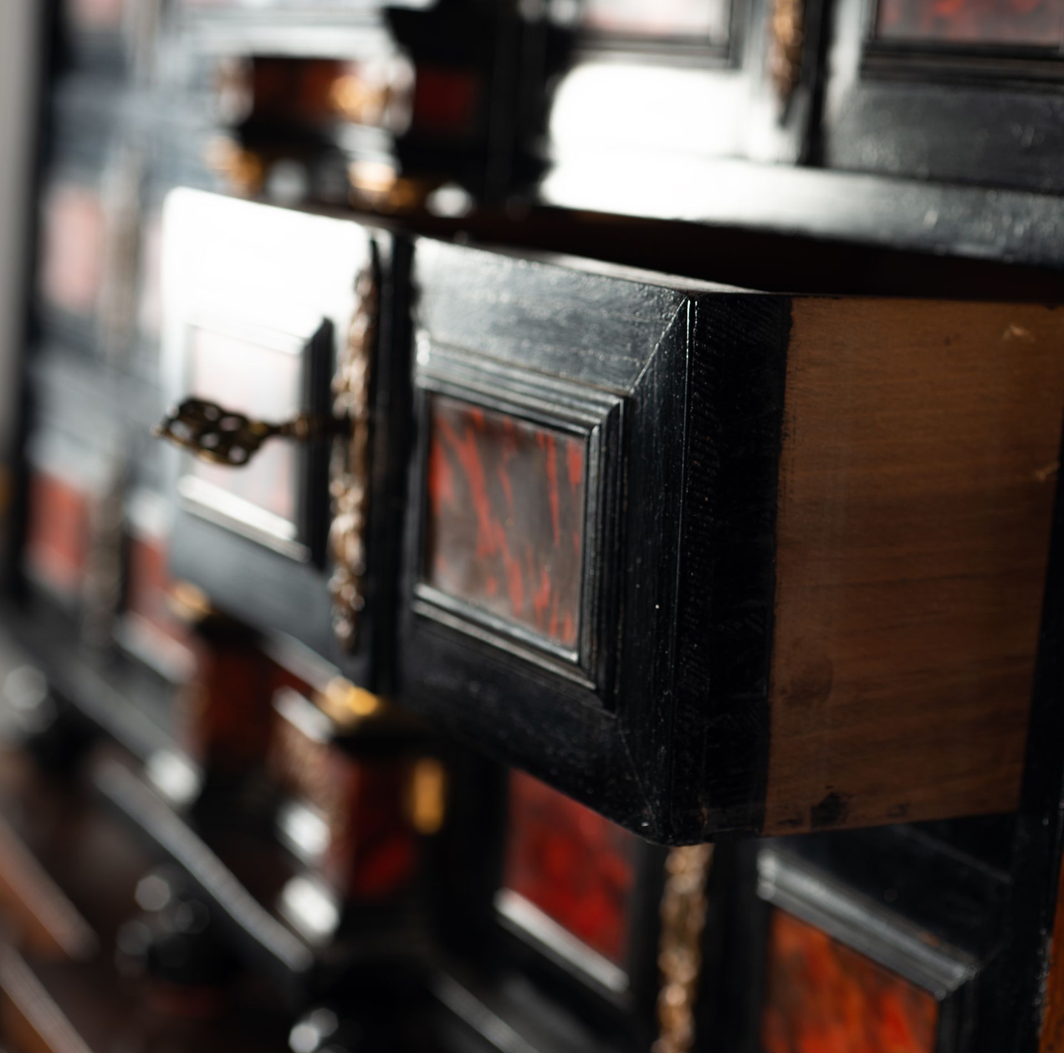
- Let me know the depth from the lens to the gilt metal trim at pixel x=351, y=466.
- About 27.4 inches from the camera.
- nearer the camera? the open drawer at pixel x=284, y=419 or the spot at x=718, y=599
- The spot at x=718, y=599 is closest.
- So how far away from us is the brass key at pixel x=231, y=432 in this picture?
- That's 26.9 inches.
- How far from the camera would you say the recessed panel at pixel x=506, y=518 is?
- About 24.9 inches from the camera.
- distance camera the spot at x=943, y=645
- Depth: 23.8 inches.
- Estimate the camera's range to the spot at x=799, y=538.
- It's roughly 22.7 inches from the lens.
